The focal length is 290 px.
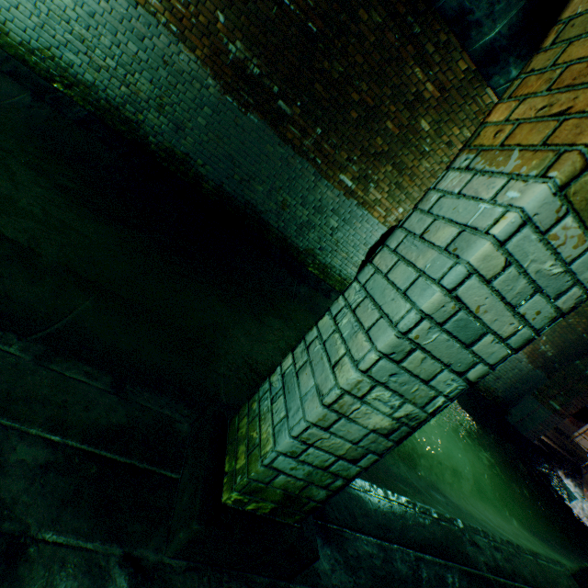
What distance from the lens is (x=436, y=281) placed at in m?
0.89

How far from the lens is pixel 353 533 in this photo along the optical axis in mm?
1852

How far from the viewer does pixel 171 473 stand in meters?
1.41

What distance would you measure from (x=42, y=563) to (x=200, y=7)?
5.92 metres

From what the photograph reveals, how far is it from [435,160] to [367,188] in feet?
4.08

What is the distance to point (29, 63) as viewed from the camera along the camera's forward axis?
4.26m

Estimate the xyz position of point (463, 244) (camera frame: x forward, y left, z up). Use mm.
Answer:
(882, -508, 147)

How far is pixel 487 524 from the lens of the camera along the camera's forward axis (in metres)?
3.43

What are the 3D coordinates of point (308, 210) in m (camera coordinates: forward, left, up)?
(5.69, -0.28, 1.61)

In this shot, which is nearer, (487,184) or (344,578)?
(487,184)

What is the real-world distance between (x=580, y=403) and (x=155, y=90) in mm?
12648

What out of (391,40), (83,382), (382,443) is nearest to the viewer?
(382,443)

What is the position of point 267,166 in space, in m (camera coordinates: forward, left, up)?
(5.25, 0.47, 2.27)

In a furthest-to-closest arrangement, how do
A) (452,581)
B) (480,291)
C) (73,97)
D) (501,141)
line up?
(73,97) > (452,581) > (501,141) > (480,291)

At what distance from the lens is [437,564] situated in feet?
7.01

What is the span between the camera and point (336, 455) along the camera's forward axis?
117 cm

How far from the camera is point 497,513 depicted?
4.26 m

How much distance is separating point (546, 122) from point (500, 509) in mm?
5772

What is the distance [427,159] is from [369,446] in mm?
5506

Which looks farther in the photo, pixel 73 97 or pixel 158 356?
pixel 73 97

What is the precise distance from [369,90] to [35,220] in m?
4.86

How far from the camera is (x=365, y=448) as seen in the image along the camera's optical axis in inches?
46.1

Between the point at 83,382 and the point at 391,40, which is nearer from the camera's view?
the point at 83,382
